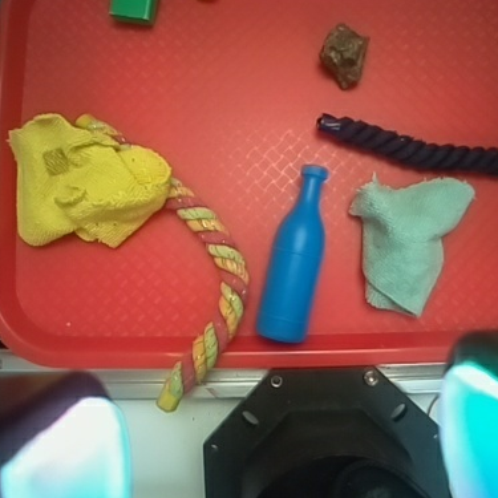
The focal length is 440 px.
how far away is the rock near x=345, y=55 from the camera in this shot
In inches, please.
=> Estimated at 11.8 inches.
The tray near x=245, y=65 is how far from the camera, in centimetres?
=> 31.4 centimetres.
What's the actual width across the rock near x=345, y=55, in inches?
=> Around 1.2 inches across.
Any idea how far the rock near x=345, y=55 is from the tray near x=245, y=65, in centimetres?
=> ~7.2 centimetres
